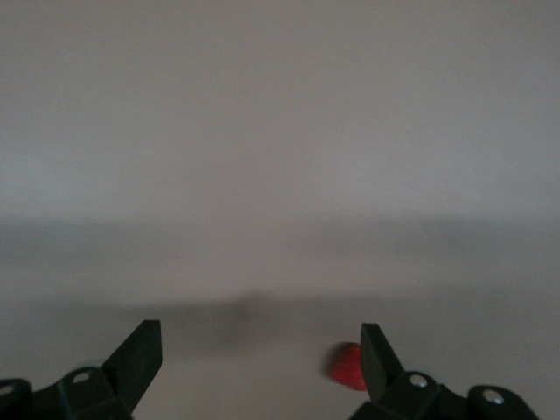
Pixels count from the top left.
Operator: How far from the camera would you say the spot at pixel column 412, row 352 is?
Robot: 26.4 centimetres.
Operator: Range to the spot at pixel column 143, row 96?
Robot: Maybe 24.3 centimetres.
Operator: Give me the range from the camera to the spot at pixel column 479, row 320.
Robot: Approximately 26.9 centimetres.
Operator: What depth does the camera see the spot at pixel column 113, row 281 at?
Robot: Roughly 24.3 centimetres from the viewpoint.
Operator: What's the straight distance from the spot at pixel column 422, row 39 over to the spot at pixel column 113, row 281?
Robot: Best guess: 29.6 centimetres.
